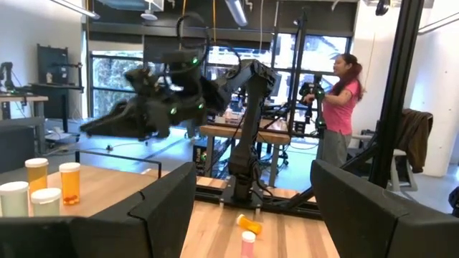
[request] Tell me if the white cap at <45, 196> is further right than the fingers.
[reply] no
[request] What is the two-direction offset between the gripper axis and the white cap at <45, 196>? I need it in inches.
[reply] left by 8.6 in / down by 4.0 in
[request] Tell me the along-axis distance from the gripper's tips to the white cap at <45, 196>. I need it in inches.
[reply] approx. 4.7 in
